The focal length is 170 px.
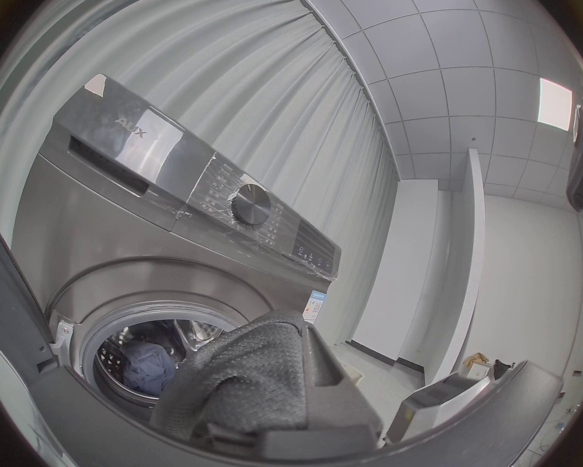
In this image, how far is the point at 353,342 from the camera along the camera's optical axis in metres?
2.054

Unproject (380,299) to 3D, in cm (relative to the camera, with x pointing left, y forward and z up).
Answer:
(-127.0, 210.6, -94.3)

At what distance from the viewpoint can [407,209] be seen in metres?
2.392

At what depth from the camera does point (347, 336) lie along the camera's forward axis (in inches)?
77.96

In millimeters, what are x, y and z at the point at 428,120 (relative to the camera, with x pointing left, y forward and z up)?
(-1720, 1458, 1424)

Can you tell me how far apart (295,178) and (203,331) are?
36.47 inches

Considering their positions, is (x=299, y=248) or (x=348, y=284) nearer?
(x=299, y=248)

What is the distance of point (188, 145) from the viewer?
0.175m

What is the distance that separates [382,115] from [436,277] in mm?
2376

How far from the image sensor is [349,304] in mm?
1796

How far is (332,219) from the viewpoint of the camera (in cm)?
132.0

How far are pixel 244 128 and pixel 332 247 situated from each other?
752 millimetres

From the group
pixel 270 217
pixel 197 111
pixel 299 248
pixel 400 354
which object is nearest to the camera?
pixel 270 217

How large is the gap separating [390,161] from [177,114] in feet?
9.115

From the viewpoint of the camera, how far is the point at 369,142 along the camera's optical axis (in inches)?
66.09

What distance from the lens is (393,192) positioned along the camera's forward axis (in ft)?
8.146

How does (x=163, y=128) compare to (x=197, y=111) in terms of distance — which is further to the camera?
(x=197, y=111)

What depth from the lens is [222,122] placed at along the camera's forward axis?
0.687m

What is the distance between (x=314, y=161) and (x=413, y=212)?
2179 mm

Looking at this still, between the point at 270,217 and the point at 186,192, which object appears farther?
the point at 270,217

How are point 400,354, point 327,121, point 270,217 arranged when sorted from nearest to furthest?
point 270,217
point 327,121
point 400,354

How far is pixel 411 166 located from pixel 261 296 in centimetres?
313.1

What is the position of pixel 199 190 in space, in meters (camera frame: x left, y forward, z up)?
(0.114, 0.187, 0.053)
